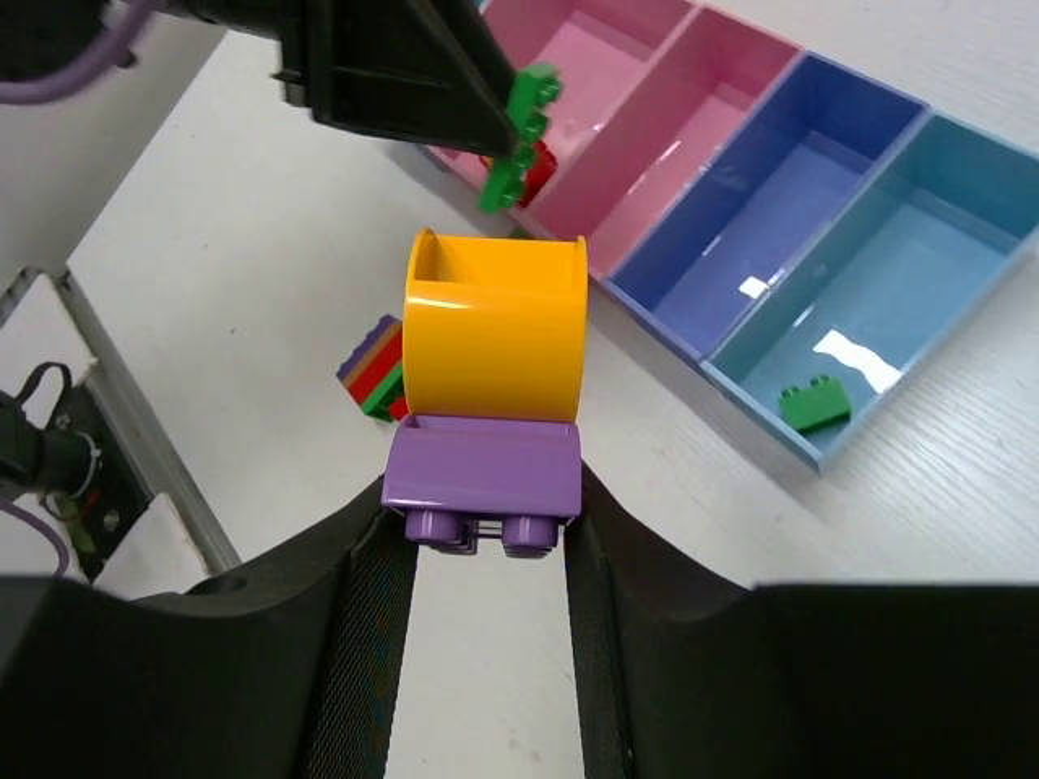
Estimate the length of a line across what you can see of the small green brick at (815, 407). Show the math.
True span ≈ 2.5 cm
Opposite edges: (807, 385), (823, 429)
Span in the image = sqrt((823 - 807)^2 + (429 - 385)^2) = 47 px
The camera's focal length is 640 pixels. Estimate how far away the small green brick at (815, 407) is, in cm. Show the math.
Depth = focal length * true span / span in the image = 640 * 2.5 / 47 = 34.0 cm
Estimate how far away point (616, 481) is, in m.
0.408
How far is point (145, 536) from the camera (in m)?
0.583
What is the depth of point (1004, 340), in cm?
33.3
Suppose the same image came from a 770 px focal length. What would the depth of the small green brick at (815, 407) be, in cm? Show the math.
Depth = focal length * true span / span in the image = 770 * 2.5 / 47 = 41.0 cm
